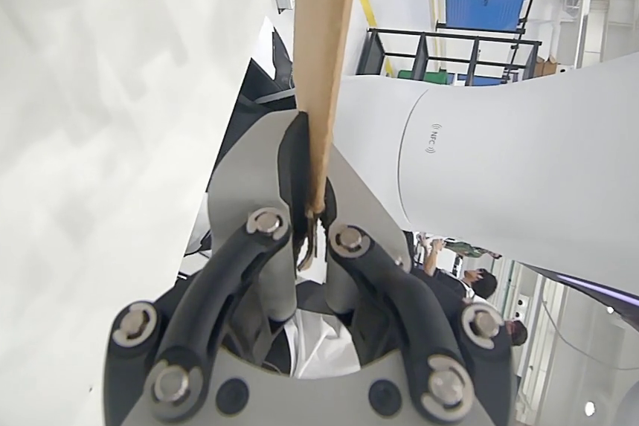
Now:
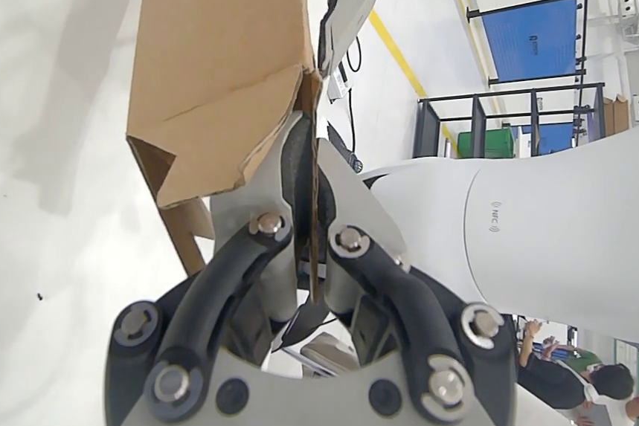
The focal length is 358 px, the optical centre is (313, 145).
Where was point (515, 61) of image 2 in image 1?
[464, 8]
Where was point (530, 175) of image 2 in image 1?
[476, 103]
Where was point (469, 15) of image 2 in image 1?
out of view
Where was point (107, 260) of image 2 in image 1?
out of view
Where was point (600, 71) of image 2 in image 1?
[536, 34]
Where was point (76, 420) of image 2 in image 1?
out of view
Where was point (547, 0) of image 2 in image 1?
out of view
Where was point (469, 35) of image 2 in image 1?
out of view
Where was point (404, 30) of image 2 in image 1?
out of view
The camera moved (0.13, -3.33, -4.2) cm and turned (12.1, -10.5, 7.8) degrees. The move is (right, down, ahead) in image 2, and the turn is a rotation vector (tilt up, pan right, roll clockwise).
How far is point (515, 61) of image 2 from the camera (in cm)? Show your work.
Same point in image 1: (464, 8)
Lens distortion: small
Corrected for the turn = (464, 8) rotated by (-12.1, 10.5, -7.8) degrees = (519, 57)
Shift in x = 519 - 515 = 4 px, too small to triangulate
Estimated depth ≈ 390.1 cm
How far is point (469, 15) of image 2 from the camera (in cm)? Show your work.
Same point in image 1: out of view, so can't triangulate
Estimated depth ≈ 363.8 cm
